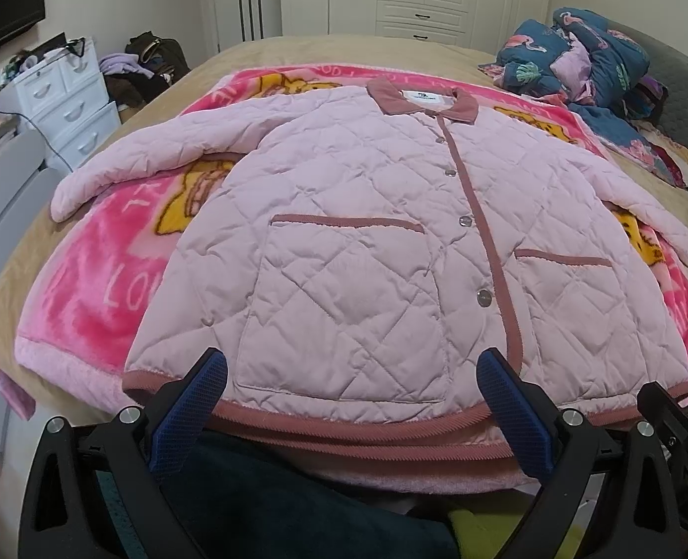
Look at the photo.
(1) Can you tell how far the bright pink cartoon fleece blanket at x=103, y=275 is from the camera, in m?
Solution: 0.270 m
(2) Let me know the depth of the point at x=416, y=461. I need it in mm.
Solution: 192 mm
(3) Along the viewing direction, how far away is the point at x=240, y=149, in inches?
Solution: 16.0 in
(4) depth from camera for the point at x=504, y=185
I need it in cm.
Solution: 35.0 cm
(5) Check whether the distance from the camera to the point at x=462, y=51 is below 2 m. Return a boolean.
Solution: true
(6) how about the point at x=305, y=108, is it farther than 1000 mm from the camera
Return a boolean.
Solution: false
